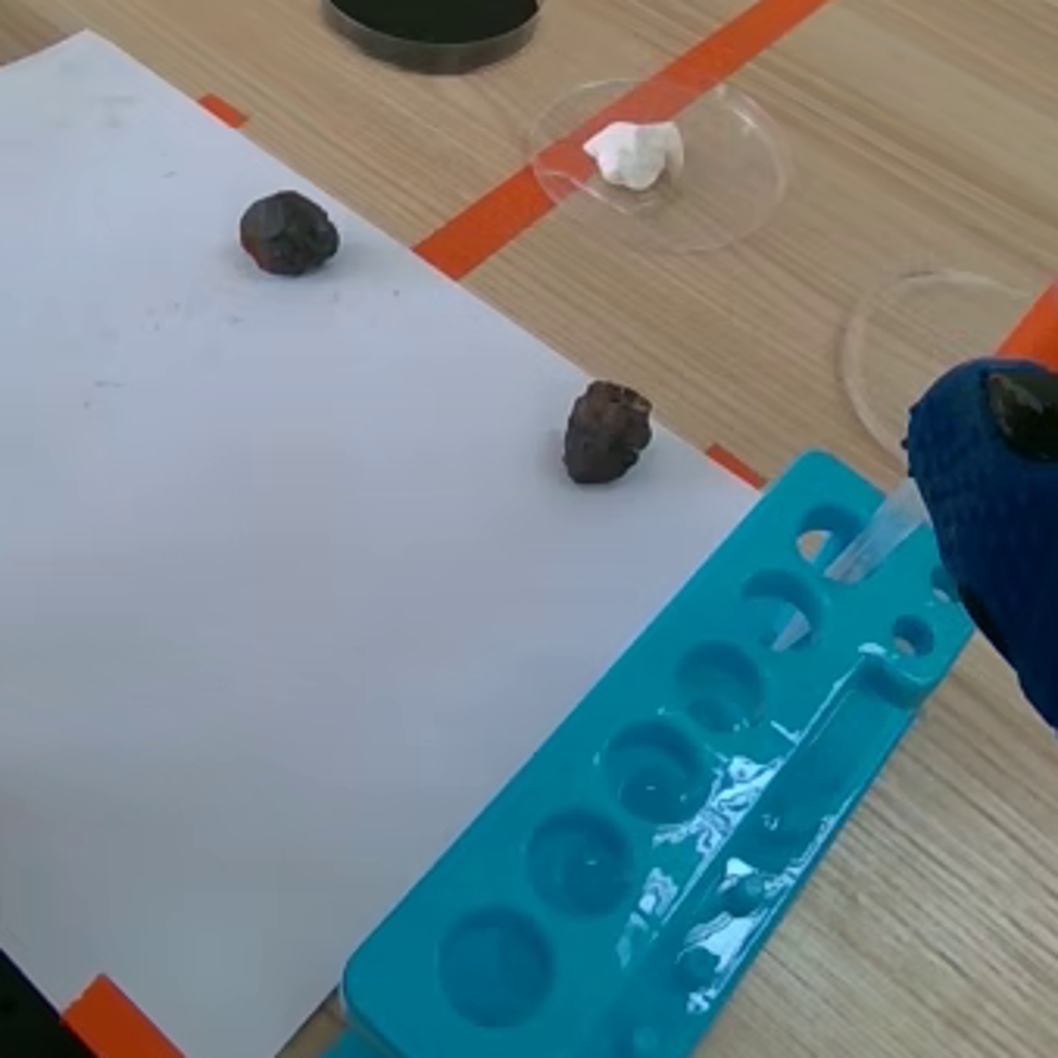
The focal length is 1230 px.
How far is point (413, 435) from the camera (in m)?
0.35
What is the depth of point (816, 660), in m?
0.24
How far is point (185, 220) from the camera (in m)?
0.39
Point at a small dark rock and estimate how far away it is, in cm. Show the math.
Location: (288, 235)
Endpoints: (255, 202), (319, 266)
Span in the image = √((319 - 255)² + (266 - 202)²) = 91 px
Physical span ≈ 2.7 cm
Depth = focal length · physical span / span in the image = 1230 · 2.7 / 91 = 36.5 cm
